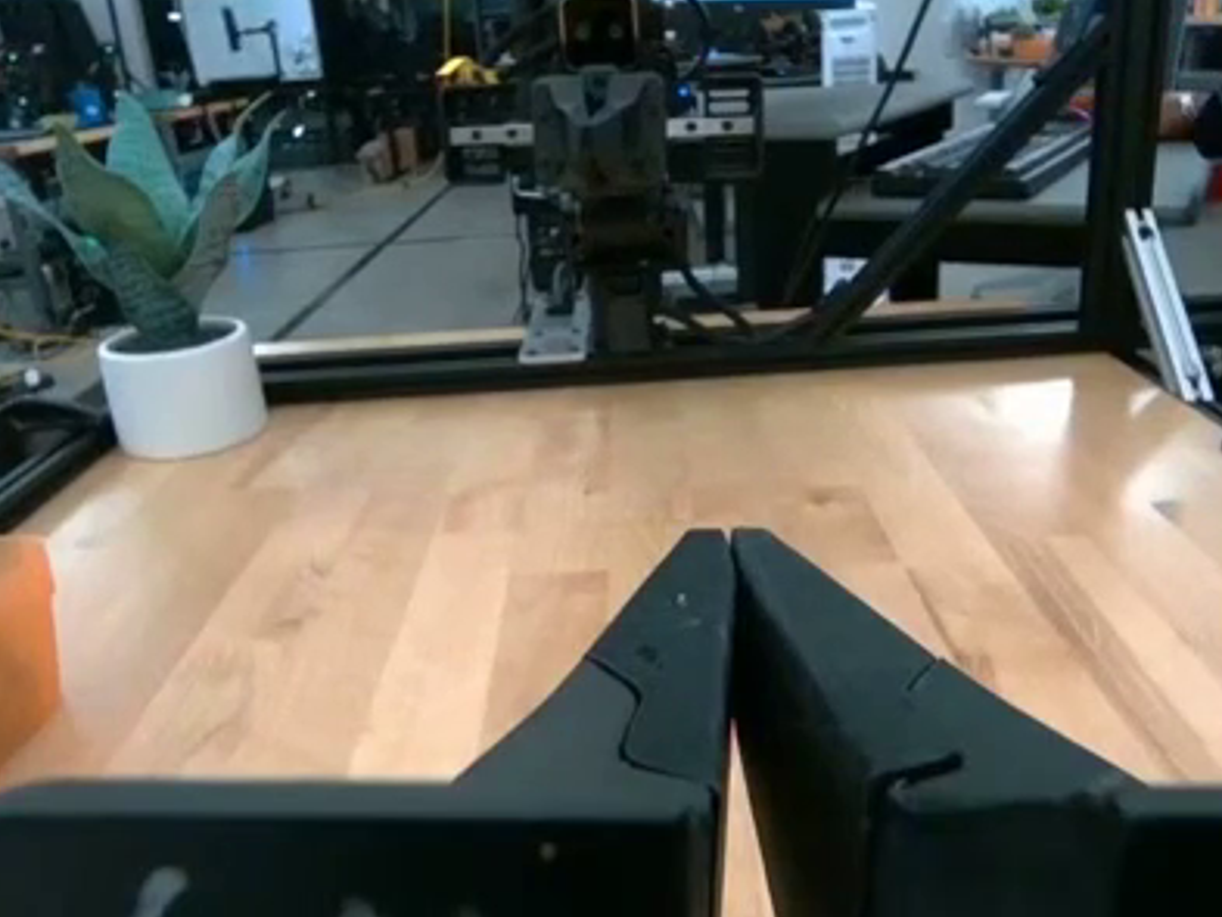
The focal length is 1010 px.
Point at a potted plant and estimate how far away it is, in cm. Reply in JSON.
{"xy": [147, 234], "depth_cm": 64.6}
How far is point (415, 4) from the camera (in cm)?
587.7
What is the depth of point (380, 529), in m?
0.563
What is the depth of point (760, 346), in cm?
77.2
